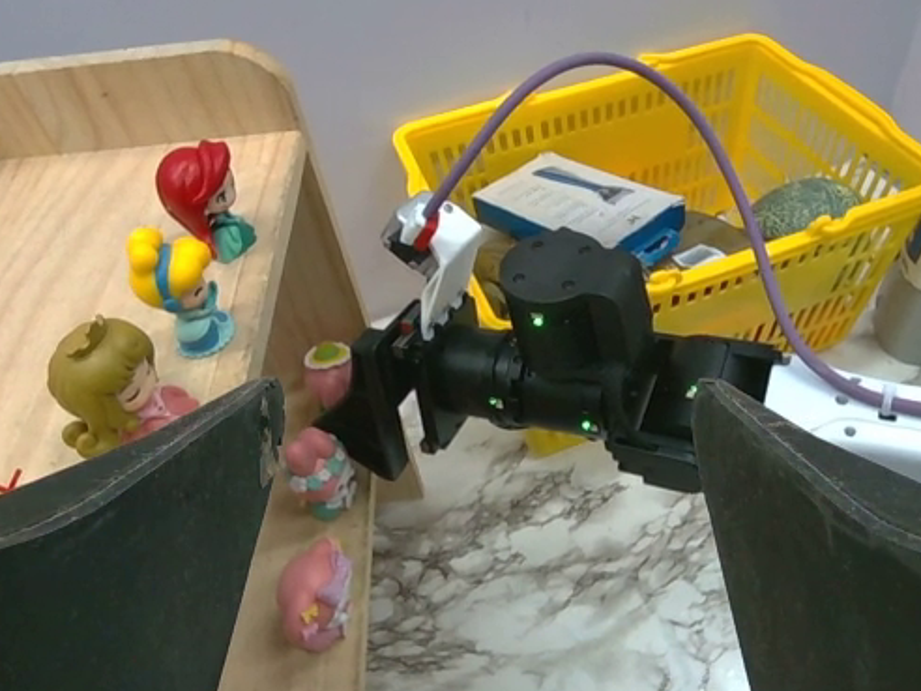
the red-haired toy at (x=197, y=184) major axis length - 54 mm
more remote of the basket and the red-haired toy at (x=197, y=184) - the basket
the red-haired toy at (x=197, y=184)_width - 29 mm
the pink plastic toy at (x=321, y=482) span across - 38 mm
